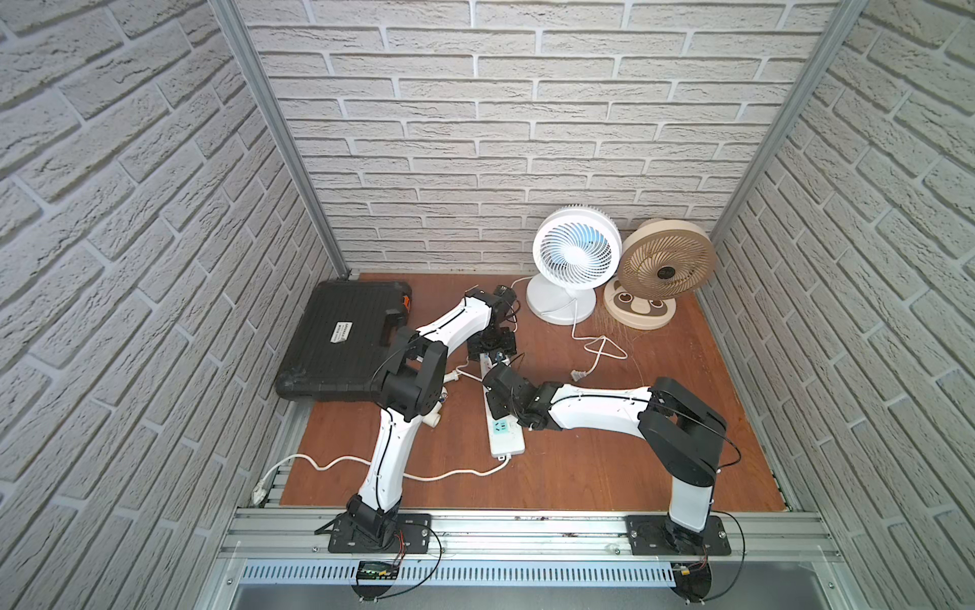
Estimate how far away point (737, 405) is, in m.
0.944
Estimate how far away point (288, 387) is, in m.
0.888
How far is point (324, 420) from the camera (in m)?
0.917
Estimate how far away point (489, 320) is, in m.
0.758
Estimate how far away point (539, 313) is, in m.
1.093
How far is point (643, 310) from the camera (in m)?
1.096
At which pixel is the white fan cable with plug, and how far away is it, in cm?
(599, 346), 92.8 cm
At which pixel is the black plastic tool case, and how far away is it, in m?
(346, 333), 0.981 m
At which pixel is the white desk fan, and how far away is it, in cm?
(576, 249), 90.5 cm
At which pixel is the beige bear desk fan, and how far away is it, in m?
(661, 261), 0.919 m
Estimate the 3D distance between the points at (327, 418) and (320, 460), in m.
0.104
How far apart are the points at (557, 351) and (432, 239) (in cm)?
52.2
